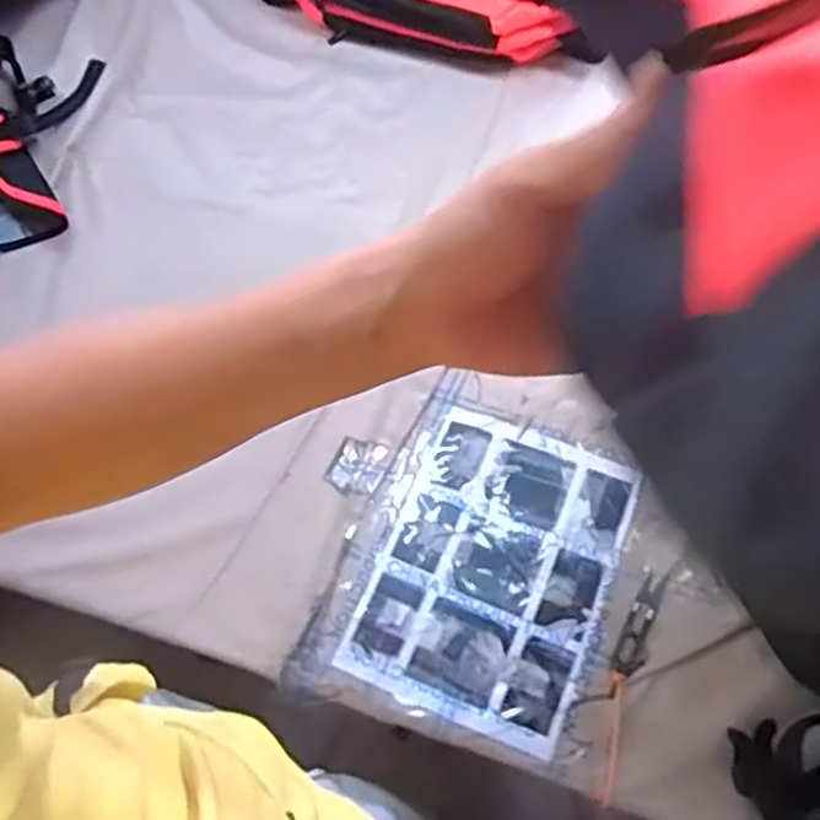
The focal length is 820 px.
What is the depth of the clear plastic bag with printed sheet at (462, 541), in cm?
79.1
